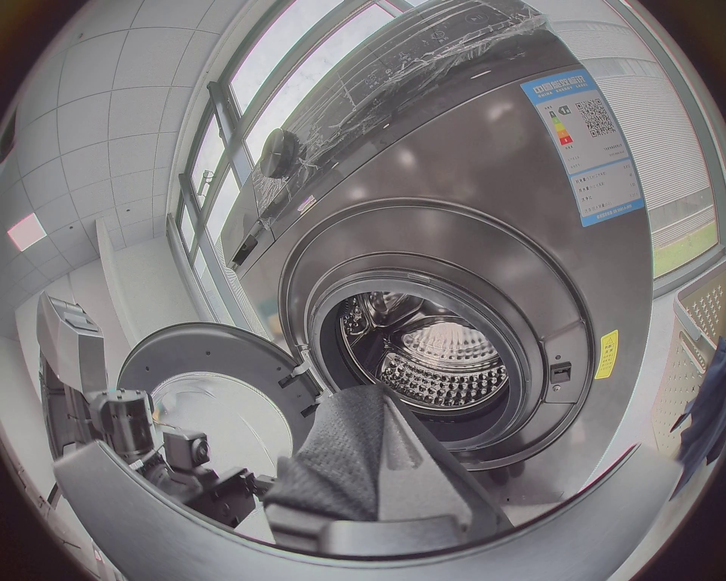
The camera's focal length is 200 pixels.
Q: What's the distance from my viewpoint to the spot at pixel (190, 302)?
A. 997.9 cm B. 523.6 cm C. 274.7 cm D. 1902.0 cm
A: C.
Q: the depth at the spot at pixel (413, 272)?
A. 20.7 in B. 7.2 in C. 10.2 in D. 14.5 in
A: B.
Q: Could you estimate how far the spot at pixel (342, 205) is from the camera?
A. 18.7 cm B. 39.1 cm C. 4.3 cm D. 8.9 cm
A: A.
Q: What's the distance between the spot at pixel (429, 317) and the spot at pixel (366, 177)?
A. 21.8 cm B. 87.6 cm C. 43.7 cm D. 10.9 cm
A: C.
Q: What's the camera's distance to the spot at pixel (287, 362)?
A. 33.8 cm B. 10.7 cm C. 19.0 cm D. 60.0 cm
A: A.
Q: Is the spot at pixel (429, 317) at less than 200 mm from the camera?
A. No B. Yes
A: A.
